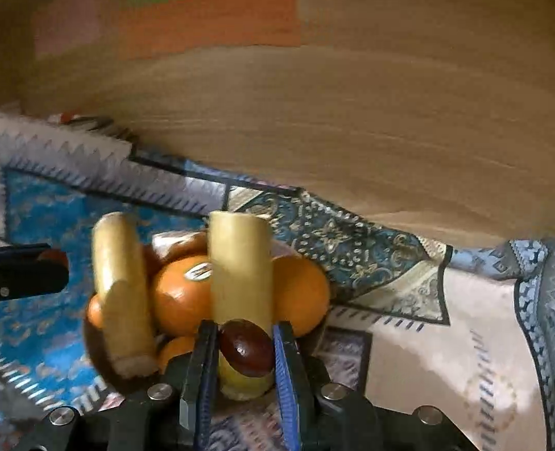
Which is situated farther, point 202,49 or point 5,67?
point 5,67

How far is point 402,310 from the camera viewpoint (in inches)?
10.40

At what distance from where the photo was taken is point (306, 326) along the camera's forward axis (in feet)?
0.678

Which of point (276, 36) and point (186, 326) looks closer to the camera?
point (186, 326)

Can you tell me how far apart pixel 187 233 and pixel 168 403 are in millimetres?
156

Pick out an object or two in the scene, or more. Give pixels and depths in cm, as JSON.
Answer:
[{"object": "dark brown plate", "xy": [92, 343], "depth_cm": 19.5}]

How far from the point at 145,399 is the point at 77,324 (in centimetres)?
22.1

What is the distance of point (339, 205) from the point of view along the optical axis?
0.334m

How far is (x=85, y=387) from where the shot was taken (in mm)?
182

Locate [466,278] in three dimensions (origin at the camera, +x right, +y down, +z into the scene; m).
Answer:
(0.197, 0.049, 0.285)

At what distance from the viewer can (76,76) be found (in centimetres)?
33.9

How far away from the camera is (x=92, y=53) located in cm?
31.5

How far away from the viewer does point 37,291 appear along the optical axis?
0.395 feet

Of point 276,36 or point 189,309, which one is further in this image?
point 276,36

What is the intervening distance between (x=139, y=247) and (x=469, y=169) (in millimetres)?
299

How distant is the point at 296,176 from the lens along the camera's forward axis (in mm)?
335

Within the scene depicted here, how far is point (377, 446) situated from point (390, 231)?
9.91 inches

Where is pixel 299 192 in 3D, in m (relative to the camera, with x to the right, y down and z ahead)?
(0.023, -0.034, 0.335)
